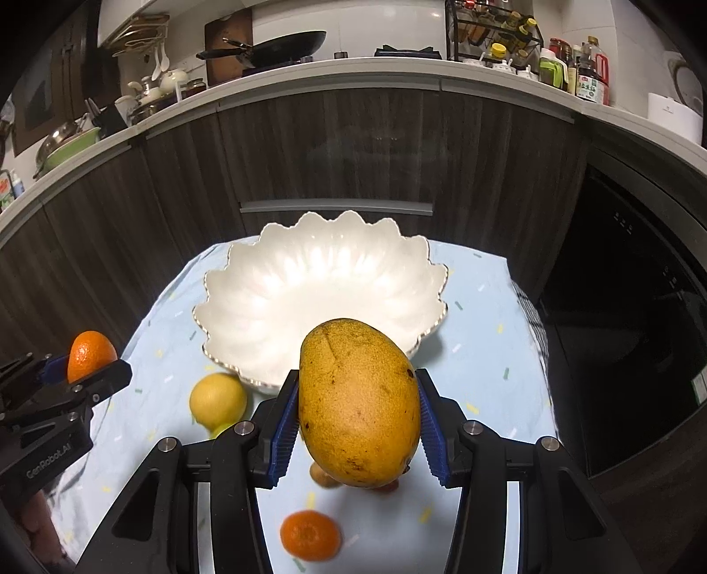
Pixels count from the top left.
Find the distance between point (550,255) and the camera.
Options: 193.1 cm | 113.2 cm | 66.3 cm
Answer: 66.3 cm
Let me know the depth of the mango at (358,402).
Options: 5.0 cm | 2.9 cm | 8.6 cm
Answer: 8.6 cm
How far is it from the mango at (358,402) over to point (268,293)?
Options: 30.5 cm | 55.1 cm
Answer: 30.5 cm
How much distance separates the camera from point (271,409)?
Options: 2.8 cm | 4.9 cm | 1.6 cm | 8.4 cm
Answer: 8.4 cm
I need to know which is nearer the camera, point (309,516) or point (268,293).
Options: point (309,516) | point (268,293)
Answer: point (309,516)
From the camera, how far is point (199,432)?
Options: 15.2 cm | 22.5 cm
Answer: 22.5 cm
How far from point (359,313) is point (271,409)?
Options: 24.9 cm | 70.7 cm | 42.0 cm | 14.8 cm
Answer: 24.9 cm
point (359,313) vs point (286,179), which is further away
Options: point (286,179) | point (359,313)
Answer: point (286,179)
